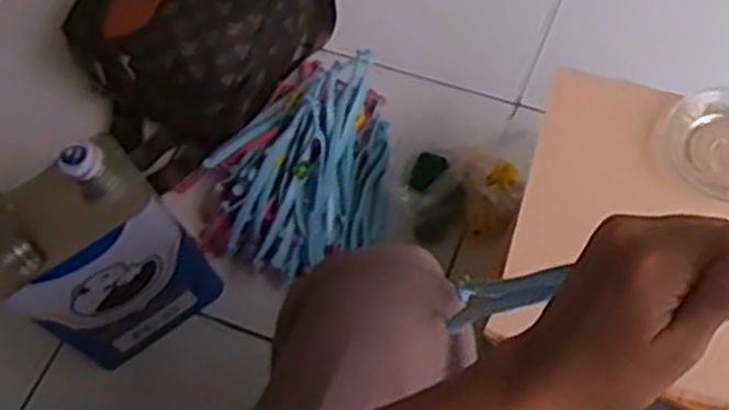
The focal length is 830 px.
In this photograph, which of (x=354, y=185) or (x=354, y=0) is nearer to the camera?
(x=354, y=185)

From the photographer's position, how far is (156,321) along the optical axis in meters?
0.932

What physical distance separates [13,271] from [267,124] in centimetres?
32.7

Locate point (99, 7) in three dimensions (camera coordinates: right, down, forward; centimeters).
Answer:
(-31.8, -23.9, 102.2)

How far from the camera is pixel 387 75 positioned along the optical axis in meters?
1.051

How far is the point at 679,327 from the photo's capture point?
0.293 m

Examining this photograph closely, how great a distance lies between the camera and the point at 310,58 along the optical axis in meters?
1.098

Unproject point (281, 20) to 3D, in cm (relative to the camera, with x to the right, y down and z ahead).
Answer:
(-9.9, -22.3, 100.5)

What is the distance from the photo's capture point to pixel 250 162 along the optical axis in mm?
961

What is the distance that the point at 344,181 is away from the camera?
98.6 cm

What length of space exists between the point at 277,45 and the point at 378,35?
0.187 m

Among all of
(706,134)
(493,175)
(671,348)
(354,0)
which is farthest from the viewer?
(354,0)

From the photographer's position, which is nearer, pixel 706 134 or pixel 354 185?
pixel 706 134

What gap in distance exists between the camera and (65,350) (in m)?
0.958

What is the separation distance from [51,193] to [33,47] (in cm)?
52.1

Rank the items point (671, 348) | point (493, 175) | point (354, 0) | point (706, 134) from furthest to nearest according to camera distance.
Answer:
point (354, 0) > point (493, 175) > point (706, 134) > point (671, 348)

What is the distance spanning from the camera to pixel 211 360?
0.971 m

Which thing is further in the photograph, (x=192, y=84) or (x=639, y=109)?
(x=192, y=84)

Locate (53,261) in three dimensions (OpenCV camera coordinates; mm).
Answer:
(-286, 52, 789)

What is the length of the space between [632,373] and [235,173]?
0.716m

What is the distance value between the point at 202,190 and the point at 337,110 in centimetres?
21.2

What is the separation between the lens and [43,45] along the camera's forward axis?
1.249 metres

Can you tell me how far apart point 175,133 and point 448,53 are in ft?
1.261
